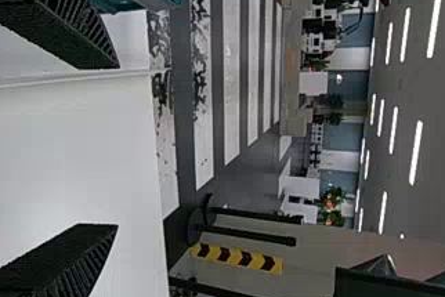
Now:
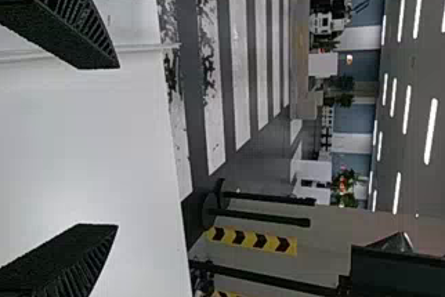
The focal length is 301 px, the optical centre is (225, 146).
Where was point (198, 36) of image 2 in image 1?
[191, 52]
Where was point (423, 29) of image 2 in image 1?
[410, 54]
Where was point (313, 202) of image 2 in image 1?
[299, 220]
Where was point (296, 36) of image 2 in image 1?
[288, 54]
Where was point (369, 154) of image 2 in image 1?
[357, 172]
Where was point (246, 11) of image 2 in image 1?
[240, 29]
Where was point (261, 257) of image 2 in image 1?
[246, 276]
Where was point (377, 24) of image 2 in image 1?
[367, 46]
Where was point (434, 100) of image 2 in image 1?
[419, 122]
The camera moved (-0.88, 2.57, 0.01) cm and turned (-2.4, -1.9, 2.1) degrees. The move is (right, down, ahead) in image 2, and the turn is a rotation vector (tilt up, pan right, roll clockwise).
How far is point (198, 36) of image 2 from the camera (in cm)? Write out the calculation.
In image 1: (191, 52)
Lens distortion: small
Corrected for the turn = (191, 52) rotated by (2.4, 1.9, -2.1) degrees = (197, 39)
Parallax in y = 39 - 36 = 3 px, too small to triangulate
Estimated depth: about 234.9 cm
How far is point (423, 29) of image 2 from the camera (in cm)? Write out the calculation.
In image 1: (410, 54)
Lens distortion: small
Corrected for the turn = (410, 54) rotated by (2.4, 1.9, -2.1) degrees = (423, 31)
Parallax in y = 31 - 29 = 2 px, too small to triangulate
Estimated depth: about 649.5 cm
